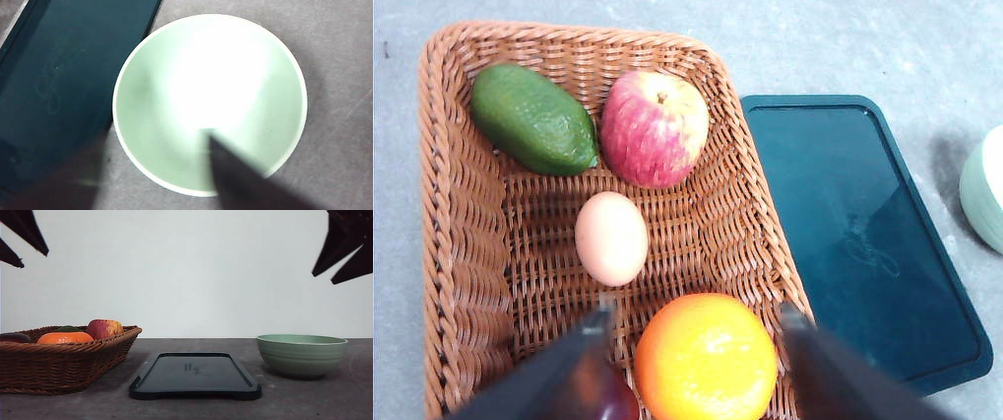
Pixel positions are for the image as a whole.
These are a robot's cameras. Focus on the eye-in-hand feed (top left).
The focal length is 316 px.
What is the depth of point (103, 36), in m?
0.337
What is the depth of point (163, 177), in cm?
21.2
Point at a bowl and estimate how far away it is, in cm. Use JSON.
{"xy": [209, 99], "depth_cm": 28.4}
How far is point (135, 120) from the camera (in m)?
0.254
